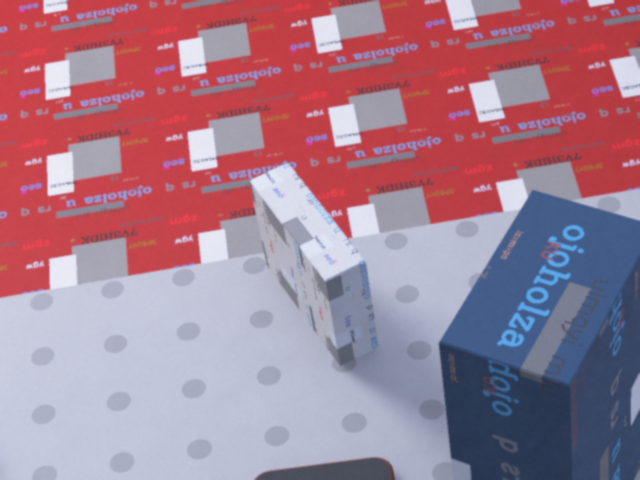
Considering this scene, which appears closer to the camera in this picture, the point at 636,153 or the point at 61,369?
the point at 61,369

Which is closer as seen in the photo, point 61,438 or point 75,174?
point 61,438

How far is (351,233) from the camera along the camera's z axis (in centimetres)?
229.2

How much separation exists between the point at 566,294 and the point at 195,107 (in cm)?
175.3

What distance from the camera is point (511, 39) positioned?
2.514m

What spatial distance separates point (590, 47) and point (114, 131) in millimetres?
676

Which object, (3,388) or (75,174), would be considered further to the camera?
(75,174)

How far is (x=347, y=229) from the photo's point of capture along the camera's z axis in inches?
90.48

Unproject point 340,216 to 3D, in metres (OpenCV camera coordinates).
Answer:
(0.027, -0.031, 2.316)

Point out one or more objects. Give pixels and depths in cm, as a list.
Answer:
- box (315,263): 93.9 cm

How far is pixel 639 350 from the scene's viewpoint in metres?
0.837

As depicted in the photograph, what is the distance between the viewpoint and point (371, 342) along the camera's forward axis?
982mm

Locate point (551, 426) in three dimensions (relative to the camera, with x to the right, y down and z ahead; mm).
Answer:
(101, 81, 771)

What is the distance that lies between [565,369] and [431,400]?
0.710ft

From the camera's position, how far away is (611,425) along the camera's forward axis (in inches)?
32.66

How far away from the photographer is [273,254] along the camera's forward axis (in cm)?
101.2

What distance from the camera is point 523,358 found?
75.6 centimetres

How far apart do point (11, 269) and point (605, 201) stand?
1399mm
